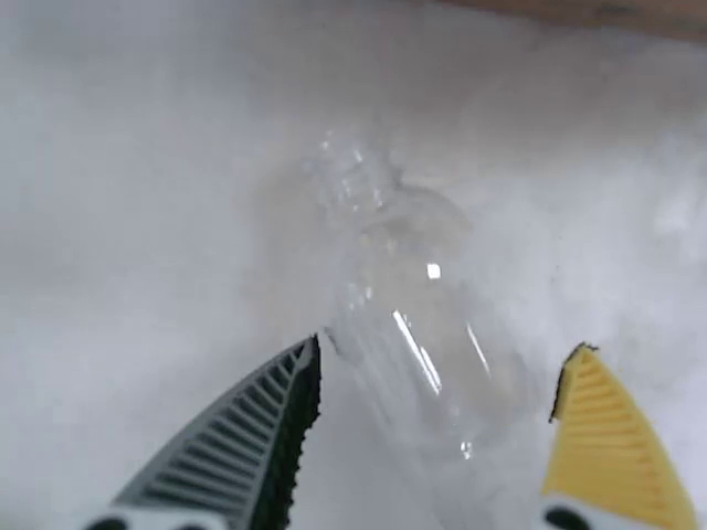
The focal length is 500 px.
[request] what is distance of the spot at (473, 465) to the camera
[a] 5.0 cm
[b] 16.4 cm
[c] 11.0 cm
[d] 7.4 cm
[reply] b
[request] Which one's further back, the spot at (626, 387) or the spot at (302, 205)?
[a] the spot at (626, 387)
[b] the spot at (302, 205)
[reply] a
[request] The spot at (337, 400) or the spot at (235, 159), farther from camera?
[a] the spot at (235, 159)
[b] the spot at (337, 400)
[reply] b
